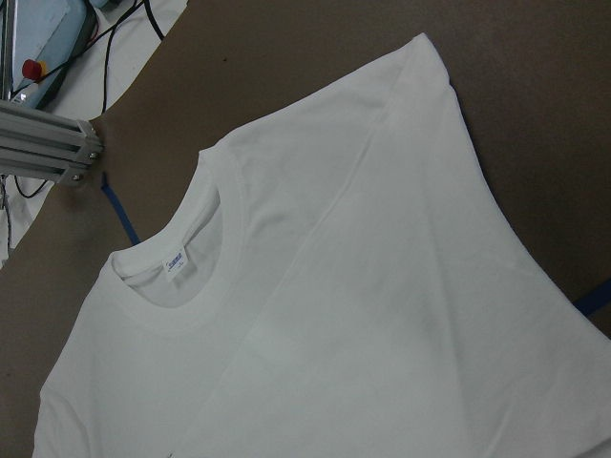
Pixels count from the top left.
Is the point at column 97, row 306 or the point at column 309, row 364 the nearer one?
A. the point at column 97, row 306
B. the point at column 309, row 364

B

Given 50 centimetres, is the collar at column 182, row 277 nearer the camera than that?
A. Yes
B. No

A

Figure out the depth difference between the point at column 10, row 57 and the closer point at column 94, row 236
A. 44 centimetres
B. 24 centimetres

B

